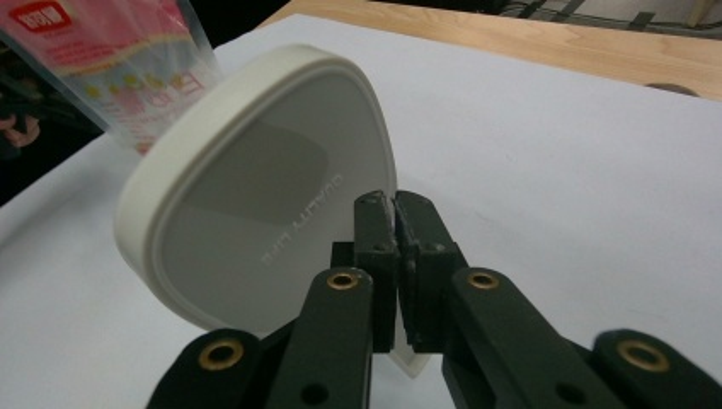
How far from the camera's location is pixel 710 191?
0.207 meters

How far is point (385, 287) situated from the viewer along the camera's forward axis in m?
0.080

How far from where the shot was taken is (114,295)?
0.310 m

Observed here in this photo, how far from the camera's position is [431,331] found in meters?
0.082

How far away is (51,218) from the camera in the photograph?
16.09 inches

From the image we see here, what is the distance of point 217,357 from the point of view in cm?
5.6

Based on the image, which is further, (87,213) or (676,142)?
(87,213)

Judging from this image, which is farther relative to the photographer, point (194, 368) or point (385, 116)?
point (385, 116)

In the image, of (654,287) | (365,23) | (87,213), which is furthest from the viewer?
(365,23)

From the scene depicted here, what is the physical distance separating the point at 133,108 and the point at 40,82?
0.444ft

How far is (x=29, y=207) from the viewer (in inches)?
17.16

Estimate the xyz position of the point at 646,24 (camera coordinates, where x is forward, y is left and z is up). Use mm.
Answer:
(1296, -1008, 632)

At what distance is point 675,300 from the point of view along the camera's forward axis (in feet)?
0.595

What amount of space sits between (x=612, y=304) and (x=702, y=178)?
98 millimetres

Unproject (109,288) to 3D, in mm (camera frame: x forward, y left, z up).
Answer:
(317, 216, -73)

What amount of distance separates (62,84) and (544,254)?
331mm

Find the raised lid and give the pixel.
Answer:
(256, 196)

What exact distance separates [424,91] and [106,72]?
0.247 metres
